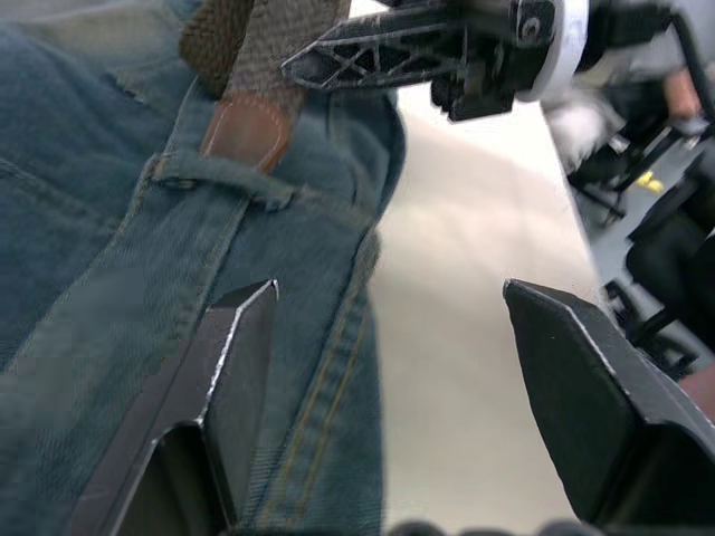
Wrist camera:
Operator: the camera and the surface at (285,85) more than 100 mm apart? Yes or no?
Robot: Yes
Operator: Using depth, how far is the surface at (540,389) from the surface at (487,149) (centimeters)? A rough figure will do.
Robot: Roughly 32 cm
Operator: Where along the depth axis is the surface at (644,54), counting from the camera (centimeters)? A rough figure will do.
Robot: Roughly 19 cm
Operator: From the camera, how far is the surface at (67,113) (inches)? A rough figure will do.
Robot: Roughly 7 in
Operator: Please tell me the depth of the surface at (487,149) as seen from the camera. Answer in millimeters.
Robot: Roughly 367 mm
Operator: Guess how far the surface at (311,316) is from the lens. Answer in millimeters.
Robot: Roughly 160 mm
